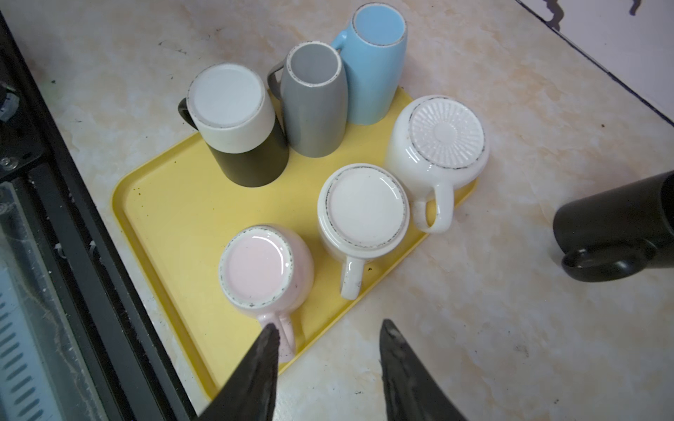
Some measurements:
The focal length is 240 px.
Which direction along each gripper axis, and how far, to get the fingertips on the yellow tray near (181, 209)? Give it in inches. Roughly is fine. Move the gripper 7 in to the left, 2 in down and 7 in forward.
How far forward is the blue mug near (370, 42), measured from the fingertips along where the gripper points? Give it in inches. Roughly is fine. 8 in or so.
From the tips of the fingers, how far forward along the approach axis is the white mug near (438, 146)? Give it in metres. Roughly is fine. 0.15 m.
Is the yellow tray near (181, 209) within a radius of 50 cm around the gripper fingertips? Yes
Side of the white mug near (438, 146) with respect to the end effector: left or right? Confirmed: right.
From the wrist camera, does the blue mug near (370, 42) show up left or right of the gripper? Hmm, right.
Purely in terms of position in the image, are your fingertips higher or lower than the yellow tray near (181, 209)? The fingertips are lower in the image.
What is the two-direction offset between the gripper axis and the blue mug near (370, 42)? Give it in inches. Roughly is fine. To line the gripper up with the blue mug near (370, 42) in its own frame, it should move 2 in to the right and 4 in up.
